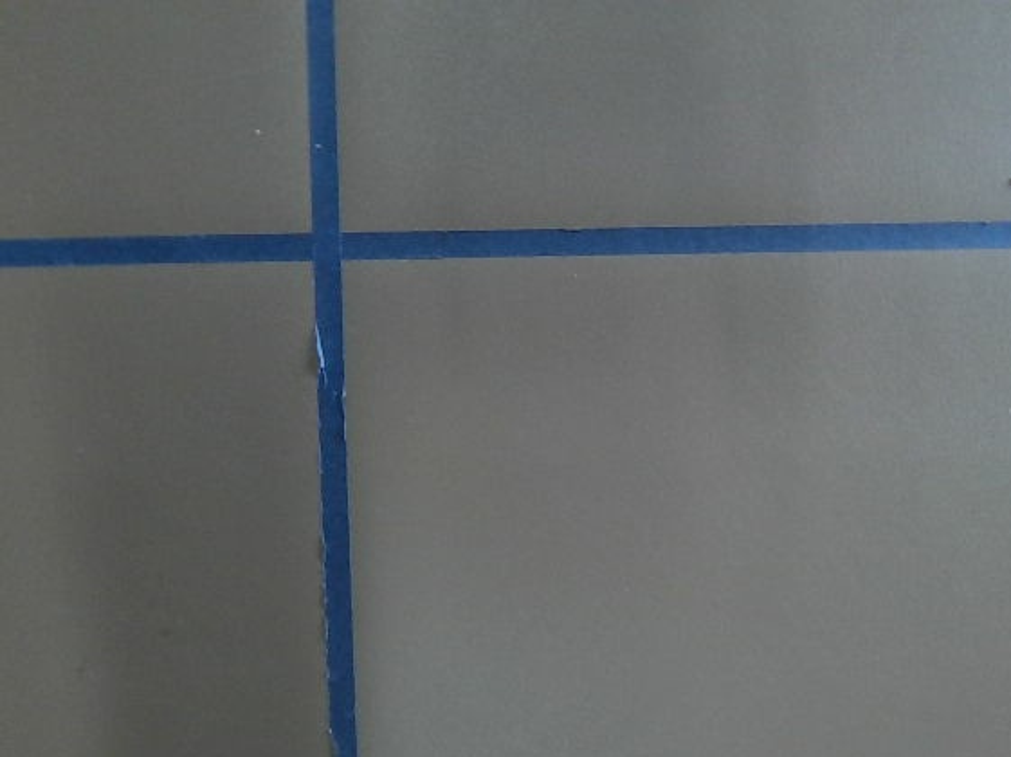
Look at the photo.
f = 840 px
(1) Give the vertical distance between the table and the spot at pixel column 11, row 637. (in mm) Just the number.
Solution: 0
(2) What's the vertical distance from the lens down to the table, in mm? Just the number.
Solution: 317
